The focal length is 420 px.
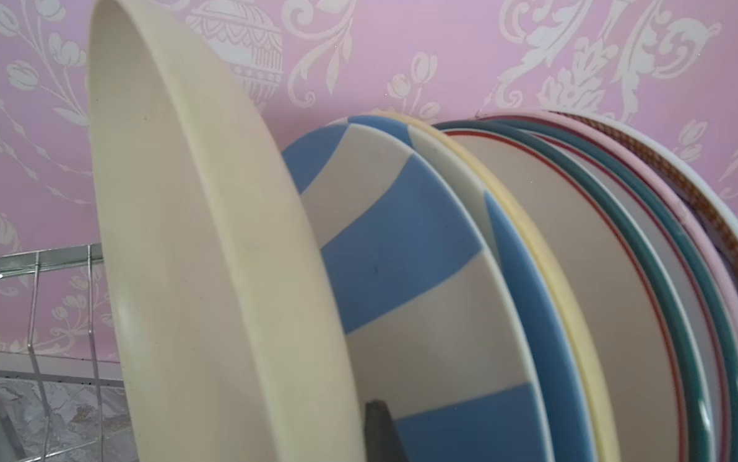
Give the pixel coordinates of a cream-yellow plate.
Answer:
(207, 277)

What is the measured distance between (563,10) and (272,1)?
0.721 feet

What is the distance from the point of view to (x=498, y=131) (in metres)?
0.175

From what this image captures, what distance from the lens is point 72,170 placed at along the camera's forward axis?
35.8cm

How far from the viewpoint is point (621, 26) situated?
0.326m

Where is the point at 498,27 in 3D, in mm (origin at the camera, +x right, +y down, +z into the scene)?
(99, -148, 317)

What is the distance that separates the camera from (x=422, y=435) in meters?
0.121

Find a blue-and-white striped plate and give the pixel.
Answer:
(420, 277)

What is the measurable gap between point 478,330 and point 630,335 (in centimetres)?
6.6

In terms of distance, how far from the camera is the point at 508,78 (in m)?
0.345

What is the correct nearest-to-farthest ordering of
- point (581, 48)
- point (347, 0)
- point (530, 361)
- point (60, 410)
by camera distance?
1. point (530, 361)
2. point (347, 0)
3. point (581, 48)
4. point (60, 410)

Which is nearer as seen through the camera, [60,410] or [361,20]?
[361,20]

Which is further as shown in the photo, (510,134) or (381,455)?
(510,134)

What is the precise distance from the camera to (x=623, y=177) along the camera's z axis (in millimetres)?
157

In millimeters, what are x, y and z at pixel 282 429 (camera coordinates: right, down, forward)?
(-13, 26, 62)

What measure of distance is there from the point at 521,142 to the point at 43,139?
384 millimetres

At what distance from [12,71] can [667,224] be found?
16.75 inches

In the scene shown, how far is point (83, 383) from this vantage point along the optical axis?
1.615 ft

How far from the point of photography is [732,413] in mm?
137
